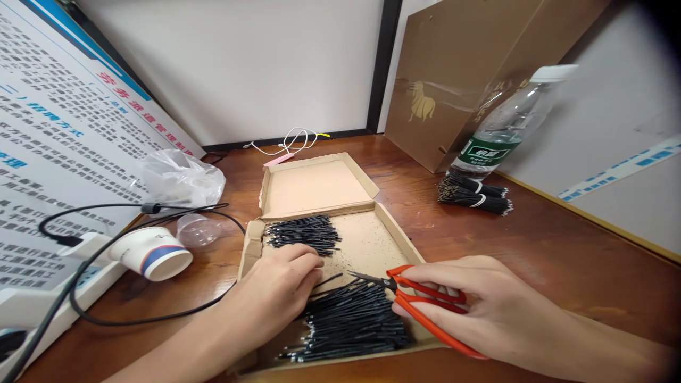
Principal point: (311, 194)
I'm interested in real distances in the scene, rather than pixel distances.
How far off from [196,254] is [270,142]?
0.522 meters

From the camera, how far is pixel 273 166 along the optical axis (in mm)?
468

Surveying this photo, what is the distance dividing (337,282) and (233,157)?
567 millimetres

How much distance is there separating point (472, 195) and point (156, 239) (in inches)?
19.55

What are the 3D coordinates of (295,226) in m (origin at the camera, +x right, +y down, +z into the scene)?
(-0.026, 0.071, 0.286)

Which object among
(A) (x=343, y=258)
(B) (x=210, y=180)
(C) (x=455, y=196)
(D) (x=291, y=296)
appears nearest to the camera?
(D) (x=291, y=296)

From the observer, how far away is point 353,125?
1.958ft

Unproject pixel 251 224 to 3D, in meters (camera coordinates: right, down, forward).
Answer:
(-0.098, 0.068, 0.283)

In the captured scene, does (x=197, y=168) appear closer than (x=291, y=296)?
No

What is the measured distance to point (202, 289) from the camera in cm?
23.6

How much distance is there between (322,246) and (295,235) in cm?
4.9

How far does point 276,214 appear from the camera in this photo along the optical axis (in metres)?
0.306

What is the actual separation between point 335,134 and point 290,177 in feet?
1.096

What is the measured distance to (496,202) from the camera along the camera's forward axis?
0.933 feet

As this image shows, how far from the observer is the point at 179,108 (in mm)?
535

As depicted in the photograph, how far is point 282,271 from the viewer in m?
0.154

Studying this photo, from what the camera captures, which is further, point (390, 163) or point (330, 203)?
point (390, 163)

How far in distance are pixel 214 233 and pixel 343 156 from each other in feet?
1.188

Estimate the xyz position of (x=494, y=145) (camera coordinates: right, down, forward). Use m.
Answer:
(0.295, -0.103, 0.276)

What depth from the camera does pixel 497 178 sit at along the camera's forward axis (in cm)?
39.3

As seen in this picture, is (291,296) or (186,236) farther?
(186,236)

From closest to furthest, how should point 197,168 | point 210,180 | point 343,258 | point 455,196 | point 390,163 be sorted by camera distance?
1. point 343,258
2. point 455,196
3. point 197,168
4. point 210,180
5. point 390,163

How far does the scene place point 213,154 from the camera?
62.7 cm
